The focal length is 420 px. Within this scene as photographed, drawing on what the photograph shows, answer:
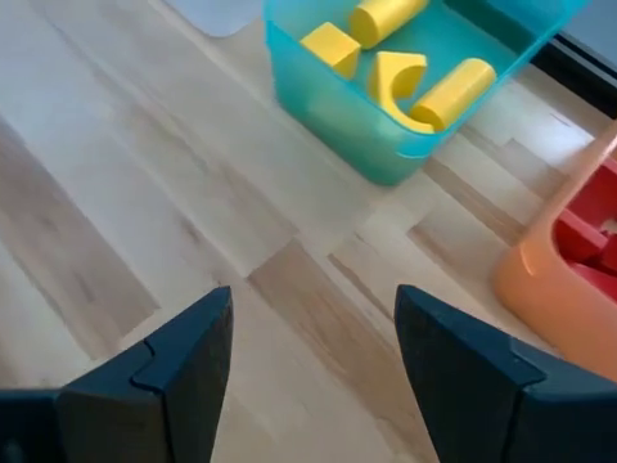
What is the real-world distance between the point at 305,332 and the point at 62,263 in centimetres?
14.2

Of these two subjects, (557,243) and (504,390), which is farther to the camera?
(557,243)

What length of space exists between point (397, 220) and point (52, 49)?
10.57 inches

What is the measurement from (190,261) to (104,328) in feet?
0.19

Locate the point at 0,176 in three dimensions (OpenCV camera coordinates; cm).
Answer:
(-18.8, -3.4, 24.1)

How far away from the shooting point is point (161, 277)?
230mm

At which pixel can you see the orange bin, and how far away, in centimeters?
(580, 290), 18.9 centimeters

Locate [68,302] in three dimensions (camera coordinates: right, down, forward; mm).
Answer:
(-131, 39, 218)

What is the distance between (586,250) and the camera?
9.44 inches

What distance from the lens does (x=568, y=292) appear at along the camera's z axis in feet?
0.65

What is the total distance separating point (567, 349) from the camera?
9.21 inches

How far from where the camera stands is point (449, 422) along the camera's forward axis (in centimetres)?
8.1

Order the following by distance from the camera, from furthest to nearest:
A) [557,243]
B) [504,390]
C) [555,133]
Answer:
1. [555,133]
2. [557,243]
3. [504,390]

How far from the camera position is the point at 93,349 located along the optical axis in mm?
210

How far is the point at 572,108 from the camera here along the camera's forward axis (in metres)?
0.32

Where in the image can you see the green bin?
(399,122)

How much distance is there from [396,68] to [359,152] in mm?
53

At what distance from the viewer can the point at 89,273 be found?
0.740ft

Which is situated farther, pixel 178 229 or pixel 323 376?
pixel 178 229
